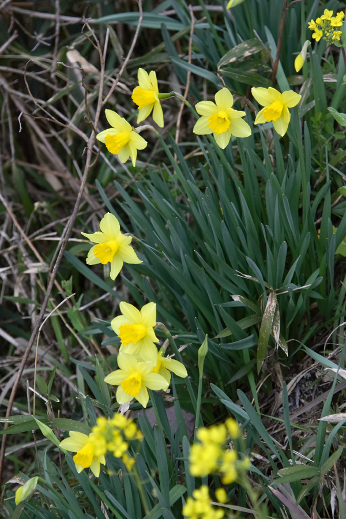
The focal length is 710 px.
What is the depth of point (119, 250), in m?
0.797
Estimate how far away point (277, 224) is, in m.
0.827
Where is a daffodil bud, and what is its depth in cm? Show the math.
Position in the image: (301, 56)
Endpoints: (296, 71), (308, 40)
Apparent size = √((308 − 296)² + (71 − 40)²) = 33 px
True size ≈ 4.2 cm
Distance = focal length × true size / apparent size = 710 × 4.2 / 33 = 90.4 cm
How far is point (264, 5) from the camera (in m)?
1.053
